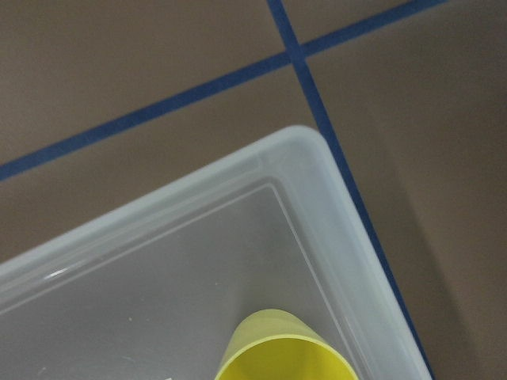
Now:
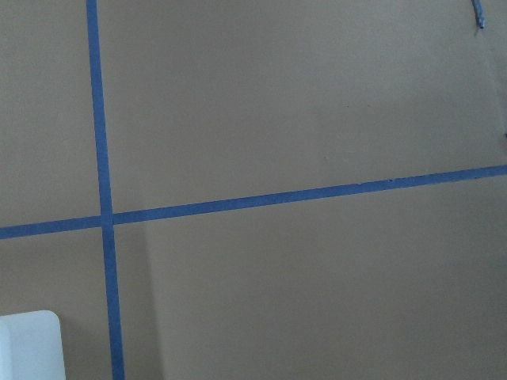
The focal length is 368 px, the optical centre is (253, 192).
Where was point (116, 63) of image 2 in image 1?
out of view
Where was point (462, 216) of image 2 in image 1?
out of view
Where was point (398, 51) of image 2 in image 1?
out of view
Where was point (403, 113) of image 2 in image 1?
out of view
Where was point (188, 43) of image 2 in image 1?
out of view
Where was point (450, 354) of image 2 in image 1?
out of view
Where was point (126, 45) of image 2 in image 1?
out of view
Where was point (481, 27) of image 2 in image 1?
out of view
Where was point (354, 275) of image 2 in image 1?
out of view
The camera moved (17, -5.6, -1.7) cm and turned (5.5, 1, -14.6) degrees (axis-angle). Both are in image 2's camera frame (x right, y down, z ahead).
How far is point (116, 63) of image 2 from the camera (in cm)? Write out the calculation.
Match in image 1: out of view, so can't triangulate
Depth ≈ 35.2 cm
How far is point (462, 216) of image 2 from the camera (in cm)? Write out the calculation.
Match in image 1: out of view, so can't triangulate
Depth ≈ 35.4 cm
